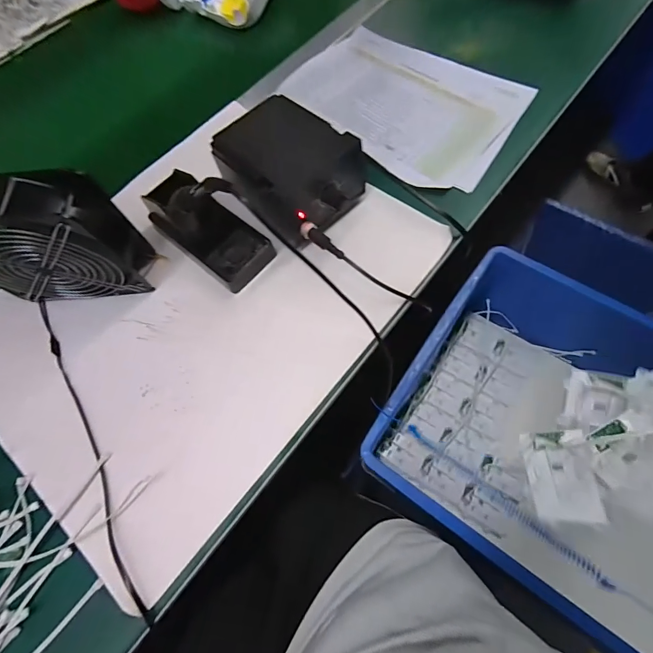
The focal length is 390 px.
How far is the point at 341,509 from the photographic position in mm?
513

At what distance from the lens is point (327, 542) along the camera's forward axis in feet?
1.62

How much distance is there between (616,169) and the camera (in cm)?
118.2

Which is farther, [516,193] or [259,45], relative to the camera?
[516,193]

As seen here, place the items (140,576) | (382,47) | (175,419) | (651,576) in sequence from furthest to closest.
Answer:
(651,576) > (382,47) > (175,419) > (140,576)

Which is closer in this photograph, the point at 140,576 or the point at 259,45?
the point at 140,576

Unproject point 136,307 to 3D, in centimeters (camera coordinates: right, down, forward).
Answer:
(-21.4, -2.3, 44.1)

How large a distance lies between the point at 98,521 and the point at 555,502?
1.396 ft

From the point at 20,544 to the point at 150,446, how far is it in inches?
5.09

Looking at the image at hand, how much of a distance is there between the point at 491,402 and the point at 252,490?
543mm

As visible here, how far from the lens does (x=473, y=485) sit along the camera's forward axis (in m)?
0.69

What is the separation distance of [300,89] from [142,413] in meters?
0.46

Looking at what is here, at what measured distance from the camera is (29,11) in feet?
2.09

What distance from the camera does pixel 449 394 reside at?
75.4cm

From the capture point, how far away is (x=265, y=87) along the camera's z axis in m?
0.56

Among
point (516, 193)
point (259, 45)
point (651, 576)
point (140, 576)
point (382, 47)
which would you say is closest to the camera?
point (140, 576)

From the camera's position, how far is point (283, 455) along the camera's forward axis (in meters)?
0.38

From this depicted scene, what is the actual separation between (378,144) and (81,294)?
39.6 cm

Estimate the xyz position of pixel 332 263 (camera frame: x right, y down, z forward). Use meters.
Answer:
(0.008, -0.074, 0.445)

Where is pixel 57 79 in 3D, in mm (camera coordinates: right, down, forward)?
(-479, -442, 680)

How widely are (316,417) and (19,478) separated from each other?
0.28m

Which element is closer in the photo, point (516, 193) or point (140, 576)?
point (140, 576)

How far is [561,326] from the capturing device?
0.73 metres
